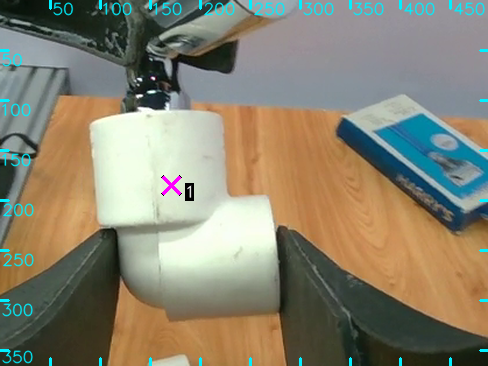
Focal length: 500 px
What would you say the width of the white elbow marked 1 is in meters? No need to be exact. 0.05 m
